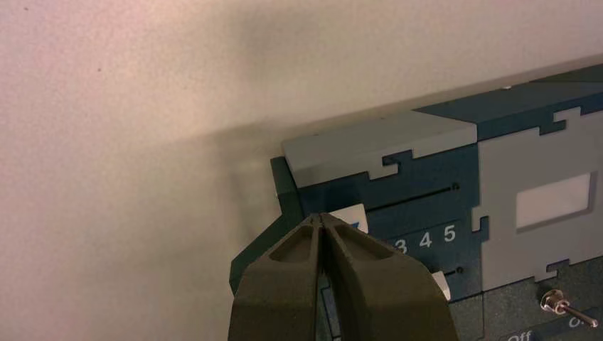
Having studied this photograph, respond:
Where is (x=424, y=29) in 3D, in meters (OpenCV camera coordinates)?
(0.092, -0.105, 0.226)

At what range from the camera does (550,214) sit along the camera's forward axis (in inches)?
7.24

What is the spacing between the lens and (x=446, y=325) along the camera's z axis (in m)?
0.069

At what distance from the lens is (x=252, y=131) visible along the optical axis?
22.7cm

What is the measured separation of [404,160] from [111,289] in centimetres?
24.4

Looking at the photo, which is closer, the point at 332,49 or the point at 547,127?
the point at 547,127

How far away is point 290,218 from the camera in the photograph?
0.516ft

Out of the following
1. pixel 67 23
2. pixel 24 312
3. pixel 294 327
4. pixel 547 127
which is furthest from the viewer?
pixel 24 312

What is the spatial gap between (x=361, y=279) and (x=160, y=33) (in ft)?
0.662

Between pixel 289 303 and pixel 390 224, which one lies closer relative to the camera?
pixel 289 303

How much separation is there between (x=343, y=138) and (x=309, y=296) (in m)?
0.130

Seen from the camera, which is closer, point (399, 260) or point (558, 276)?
point (399, 260)

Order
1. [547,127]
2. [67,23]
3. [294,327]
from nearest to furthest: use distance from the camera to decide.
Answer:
[294,327], [547,127], [67,23]

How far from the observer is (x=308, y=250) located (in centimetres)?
9.9

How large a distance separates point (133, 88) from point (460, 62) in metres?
0.240

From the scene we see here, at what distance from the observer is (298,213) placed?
0.157m

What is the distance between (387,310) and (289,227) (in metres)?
0.093

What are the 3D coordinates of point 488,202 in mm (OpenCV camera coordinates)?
(107, 18, 174)

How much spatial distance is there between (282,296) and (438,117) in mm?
160

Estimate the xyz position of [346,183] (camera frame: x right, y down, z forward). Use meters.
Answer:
(0.023, 0.006, 0.156)

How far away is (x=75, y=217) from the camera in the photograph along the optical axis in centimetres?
22.5

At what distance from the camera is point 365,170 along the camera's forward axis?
0.512 feet

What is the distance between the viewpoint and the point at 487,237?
0.181 metres
